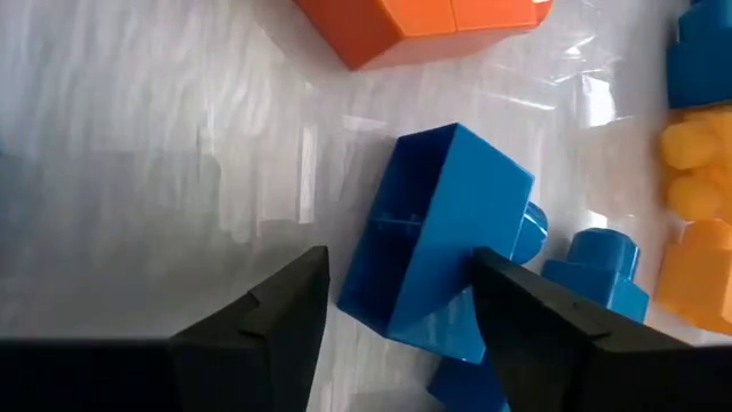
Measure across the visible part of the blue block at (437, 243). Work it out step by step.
Physical size ≈ 6.2 cm
Endpoints: (405, 344), (473, 133)
Size in pixels = √((473 − 405)² + (344 − 133)²) = 222 px
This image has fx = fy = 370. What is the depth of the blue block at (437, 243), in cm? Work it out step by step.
Depth = focal length × physical size ÷ size in pixels = 370 × 6.2 ÷ 222 = 10.3 cm
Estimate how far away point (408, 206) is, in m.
0.120
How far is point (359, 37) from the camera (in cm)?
10.8
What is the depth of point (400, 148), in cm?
13.0
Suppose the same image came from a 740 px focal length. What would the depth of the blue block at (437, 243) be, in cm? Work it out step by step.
Depth = focal length × physical size ÷ size in pixels = 740 × 6.2 ÷ 222 = 20.7 cm
